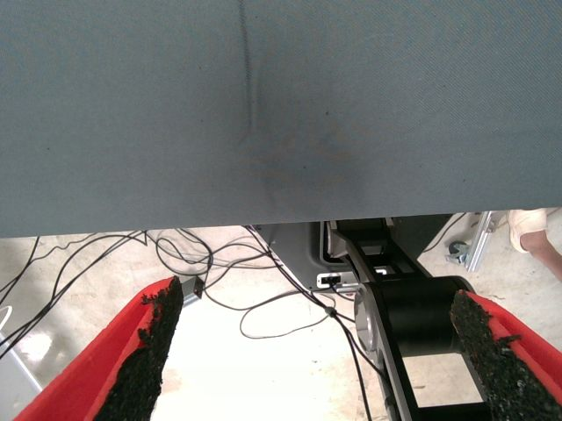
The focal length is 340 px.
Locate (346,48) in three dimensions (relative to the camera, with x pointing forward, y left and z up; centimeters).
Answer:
(18.8, -3.3, 9.2)

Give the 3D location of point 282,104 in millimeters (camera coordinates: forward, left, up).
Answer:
(203, 3, 65)

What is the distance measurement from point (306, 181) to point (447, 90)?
0.338 ft

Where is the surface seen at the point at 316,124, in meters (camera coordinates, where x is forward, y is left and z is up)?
(0.211, -0.018, 0.056)

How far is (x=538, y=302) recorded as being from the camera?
1.580 meters

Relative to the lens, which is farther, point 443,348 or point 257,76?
point 443,348

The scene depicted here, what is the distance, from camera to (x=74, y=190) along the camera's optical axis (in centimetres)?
22.4

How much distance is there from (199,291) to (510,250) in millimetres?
1293

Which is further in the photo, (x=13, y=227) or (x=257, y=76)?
(x=13, y=227)

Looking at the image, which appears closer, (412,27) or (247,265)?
(412,27)

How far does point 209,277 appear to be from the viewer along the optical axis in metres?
1.403

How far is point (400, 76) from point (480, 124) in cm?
6.5

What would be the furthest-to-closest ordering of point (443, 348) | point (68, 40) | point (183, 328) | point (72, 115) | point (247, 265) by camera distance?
point (183, 328), point (247, 265), point (443, 348), point (72, 115), point (68, 40)

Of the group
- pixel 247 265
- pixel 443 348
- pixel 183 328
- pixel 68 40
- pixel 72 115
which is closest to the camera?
pixel 68 40

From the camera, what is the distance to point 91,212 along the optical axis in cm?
23.4

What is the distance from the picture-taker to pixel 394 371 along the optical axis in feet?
1.455

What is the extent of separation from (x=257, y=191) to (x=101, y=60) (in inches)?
4.60

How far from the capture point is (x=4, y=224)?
0.235m

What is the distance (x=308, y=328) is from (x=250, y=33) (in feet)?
5.121

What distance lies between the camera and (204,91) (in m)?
0.196

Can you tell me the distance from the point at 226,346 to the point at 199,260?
548mm

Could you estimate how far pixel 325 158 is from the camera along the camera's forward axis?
0.223 metres

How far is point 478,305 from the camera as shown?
8.8 centimetres
